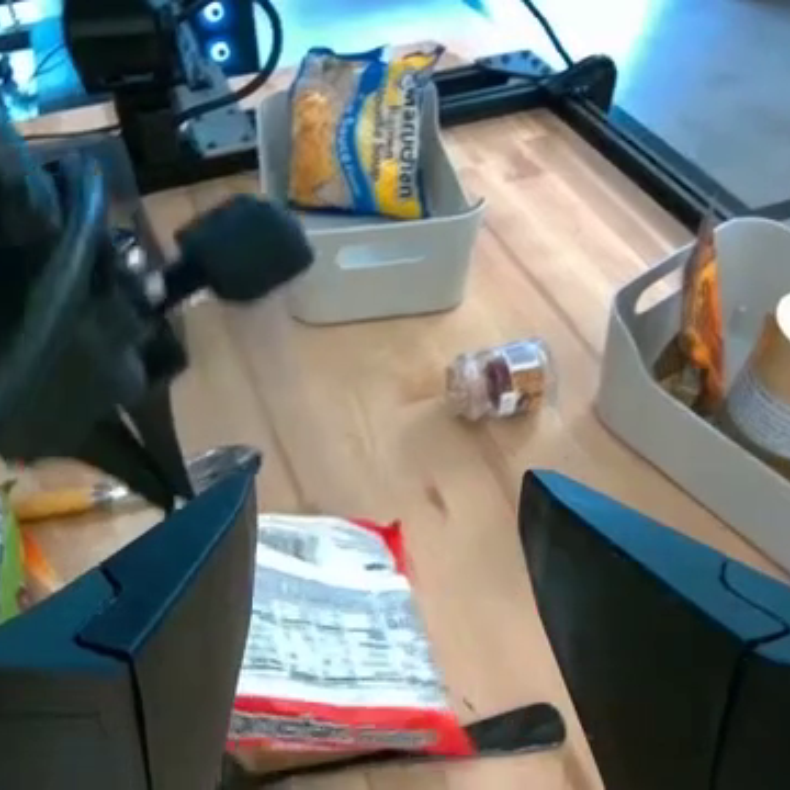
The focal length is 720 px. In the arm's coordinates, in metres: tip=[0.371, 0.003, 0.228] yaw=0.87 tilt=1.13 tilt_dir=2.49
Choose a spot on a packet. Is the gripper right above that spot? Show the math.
Packet: pixel (321, 626)
Spot straight below the gripper: below the picture
Offset right in the picture ≈ -0.039 m
Offset up in the picture ≈ 0.081 m
Picture right, in the arm's axes = (cos(yaw), sin(yaw)) = (cos(0.87), sin(0.87)) = (0.645, 0.764)
Picture up, in the arm's axes = (-sin(yaw), cos(yaw)) = (-0.764, 0.645)
Move = offset right · picture right + offset up · picture up = -0.039 · (0.645, 0.764) + 0.081 · (-0.764, 0.645) = (-0.087, 0.022) m
Goal = tip + move = (0.371, 0.003) + (-0.087, 0.022) = (0.284, 0.025) m
Length of the move = √((-0.087)² + 0.022²) = 0.090 m
Lined up (within 0.02 m)? 0.090 ≥ 0.02, so no
